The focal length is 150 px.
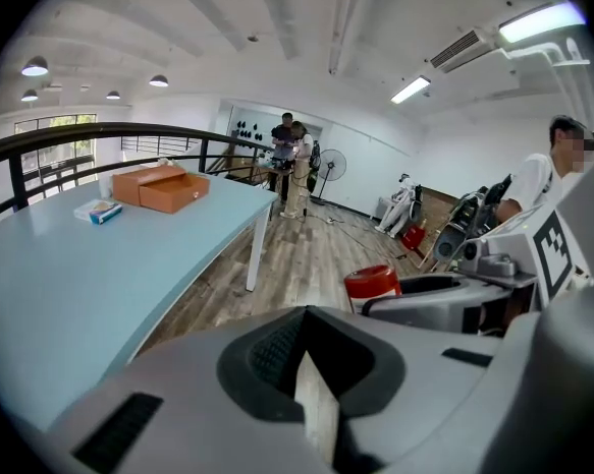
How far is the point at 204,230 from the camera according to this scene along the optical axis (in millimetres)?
341

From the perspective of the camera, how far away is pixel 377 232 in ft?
10.76

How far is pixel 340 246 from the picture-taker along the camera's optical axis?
214.8cm

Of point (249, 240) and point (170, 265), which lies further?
point (249, 240)

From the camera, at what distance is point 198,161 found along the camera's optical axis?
1295 millimetres

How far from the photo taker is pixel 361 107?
118.75 inches

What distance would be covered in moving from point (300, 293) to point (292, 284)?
0.358 ft

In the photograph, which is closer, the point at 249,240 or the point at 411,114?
the point at 249,240

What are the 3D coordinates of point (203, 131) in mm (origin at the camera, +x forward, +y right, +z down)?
(1038, -809, -895)

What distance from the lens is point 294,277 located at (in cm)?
135.9

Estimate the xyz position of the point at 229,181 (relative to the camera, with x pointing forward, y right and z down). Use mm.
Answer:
(798, -381, -312)

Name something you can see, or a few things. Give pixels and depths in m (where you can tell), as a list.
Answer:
- bottle (373, 283): 0.107 m
- black railing (79, 131)

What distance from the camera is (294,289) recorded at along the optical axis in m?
1.23

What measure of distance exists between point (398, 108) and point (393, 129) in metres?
0.65

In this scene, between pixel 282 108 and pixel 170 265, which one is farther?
pixel 282 108

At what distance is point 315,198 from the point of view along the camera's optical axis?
4007 millimetres

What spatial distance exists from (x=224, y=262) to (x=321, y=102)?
427.8 cm

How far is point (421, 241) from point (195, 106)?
22.322 ft
